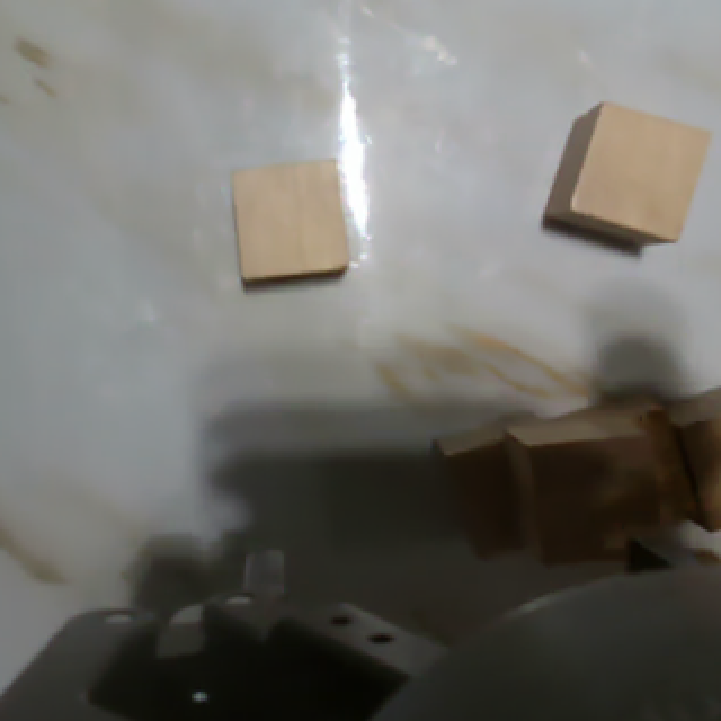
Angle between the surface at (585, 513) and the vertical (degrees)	74
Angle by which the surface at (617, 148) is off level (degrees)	1
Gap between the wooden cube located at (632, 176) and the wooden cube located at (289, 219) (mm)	56
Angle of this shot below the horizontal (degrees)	85
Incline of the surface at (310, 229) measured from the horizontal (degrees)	3
